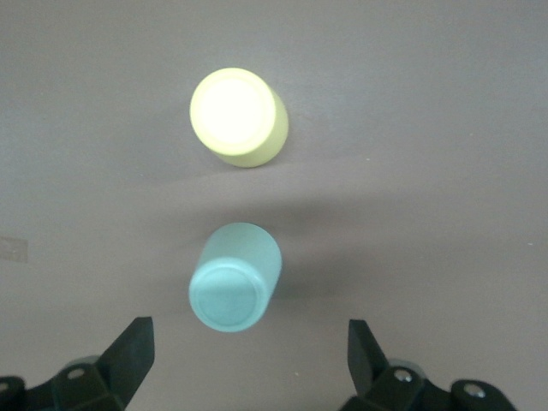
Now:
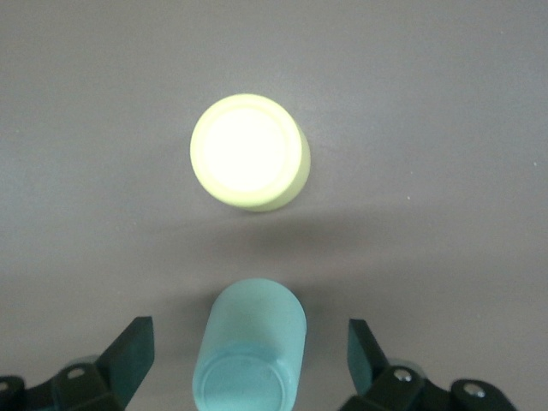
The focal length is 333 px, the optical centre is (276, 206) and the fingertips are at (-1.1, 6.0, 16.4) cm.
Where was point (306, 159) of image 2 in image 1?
[281, 122]
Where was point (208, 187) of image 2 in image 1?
[204, 140]
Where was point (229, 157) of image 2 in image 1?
[220, 117]
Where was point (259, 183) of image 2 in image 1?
[242, 138]
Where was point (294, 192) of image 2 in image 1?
[271, 149]
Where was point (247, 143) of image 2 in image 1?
[233, 106]
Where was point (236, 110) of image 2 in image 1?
[226, 81]
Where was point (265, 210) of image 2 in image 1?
[249, 165]
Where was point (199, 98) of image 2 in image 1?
[196, 70]
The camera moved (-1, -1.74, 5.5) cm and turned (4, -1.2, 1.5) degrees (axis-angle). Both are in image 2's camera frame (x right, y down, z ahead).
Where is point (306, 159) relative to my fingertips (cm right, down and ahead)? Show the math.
Same point in image 1: (281, 122)
Lens distortion: small
Corrected for the turn = (281, 122) rotated by (-4, 1.2, -1.5) degrees = (286, 146)
Shift in x = 286 − 306 = -20 px
Pixels from centre = 286 − 276 = 10 px
Depth = (focal length × move right − pixels from centre × move ahead) / shift = (333 × (-1) − 10 × 5.5) / (-20) = (-333 − 55) / (-20) = -388 / (-20) = 19.4 cm
Right of the camera = (x − centre x) × depth / focal length = (306 − 276) × 19.4 / 333 = 1.7 cm
Down from the camera = (y − centre y) × depth / focal length = (159 − 206) × 19.4 / 333 = -2.7 cm
Offset = (right, down, depth) − fingertips = (1.7, -2.7, 19.4) − (-1.1, 6.0, 16.4) = (2.8, -8.7, 3.0) cm
Would the fingertips close on that exact spot? no
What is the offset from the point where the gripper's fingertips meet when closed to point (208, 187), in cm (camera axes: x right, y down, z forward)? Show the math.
Same point in image 1: (204, 140)
Lens distortion: small
Corrected for the turn = (204, 140) rotated by (-4, 1.2, -1.5) degrees = (211, 166)
Shift in y = 166 − 187 = -21 px
Pixels from centre = 166 − 206 = -40 px
Depth = (focal length × move down − pixels from centre × move ahead) / shift = (333 × (-1.74) − (-40) × 5.5) / (-21) = (-579.42 − (-220)) / (-21) = -359.42 / (-21) = 17.1 cm
Right of the camera = (x − centre x) × depth / focal length = (208 − 276) × 17.1 / 333 = -3.5 cm
Down from the camera = (y − centre y) × depth / focal length = (187 − 206) × 17.1 / 333 = -1.0 cm
Offset = (right, down, depth) − fingertips = (-3.5, -1.0, 17.1) − (-1.1, 6.0, 16.4) = (-2.4, -7.0, 0.7) cm
Would the fingertips close on that exact spot? no
